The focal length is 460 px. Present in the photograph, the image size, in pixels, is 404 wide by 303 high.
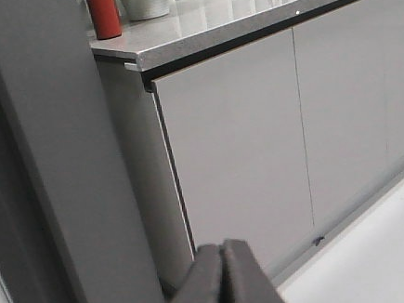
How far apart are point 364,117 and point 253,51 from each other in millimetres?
658

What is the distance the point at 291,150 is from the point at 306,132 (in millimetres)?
82

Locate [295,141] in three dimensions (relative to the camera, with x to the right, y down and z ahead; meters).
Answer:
(0.300, -0.031, 1.453)

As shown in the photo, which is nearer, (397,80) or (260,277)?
(260,277)

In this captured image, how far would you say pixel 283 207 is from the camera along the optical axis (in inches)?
57.01

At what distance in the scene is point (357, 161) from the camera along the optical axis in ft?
5.585

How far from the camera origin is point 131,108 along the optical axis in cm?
114.5

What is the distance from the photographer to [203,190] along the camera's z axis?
1.202 metres

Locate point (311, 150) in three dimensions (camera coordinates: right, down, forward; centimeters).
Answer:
(36.3, -0.2, 150.3)

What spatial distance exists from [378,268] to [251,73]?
2.017ft

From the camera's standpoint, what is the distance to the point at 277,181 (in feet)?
4.638

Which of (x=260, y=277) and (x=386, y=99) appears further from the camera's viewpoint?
(x=386, y=99)

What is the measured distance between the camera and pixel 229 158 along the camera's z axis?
1258mm

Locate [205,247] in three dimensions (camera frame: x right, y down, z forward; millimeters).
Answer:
(1, 23, 108)

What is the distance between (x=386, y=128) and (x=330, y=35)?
575mm

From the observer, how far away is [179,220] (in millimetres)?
1181

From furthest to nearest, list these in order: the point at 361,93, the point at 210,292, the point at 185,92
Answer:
the point at 361,93 > the point at 185,92 > the point at 210,292

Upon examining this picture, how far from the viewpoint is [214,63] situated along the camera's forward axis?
45.59 inches

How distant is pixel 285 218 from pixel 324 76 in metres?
0.479

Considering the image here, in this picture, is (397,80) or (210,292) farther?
(397,80)

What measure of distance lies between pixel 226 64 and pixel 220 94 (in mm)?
78

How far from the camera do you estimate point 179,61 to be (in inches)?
44.07

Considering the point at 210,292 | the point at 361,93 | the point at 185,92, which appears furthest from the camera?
the point at 361,93
